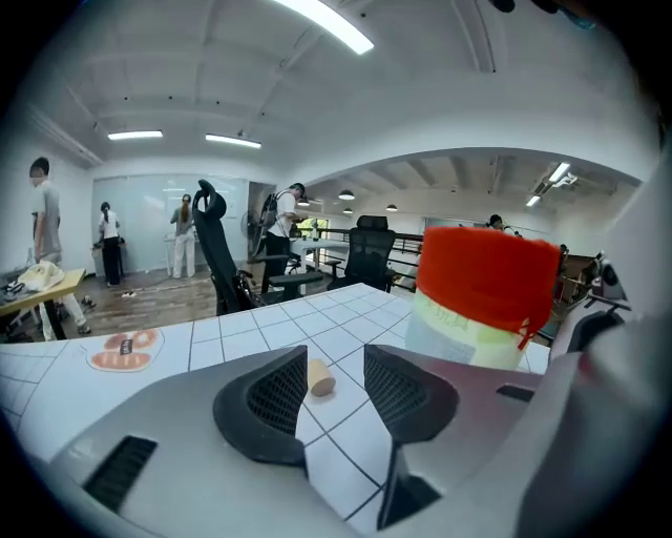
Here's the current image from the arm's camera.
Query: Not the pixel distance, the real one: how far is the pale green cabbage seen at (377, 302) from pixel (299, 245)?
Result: not in frame
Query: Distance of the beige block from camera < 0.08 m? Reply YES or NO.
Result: NO
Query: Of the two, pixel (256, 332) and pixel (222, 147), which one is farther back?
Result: pixel (222, 147)
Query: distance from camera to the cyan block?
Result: not visible
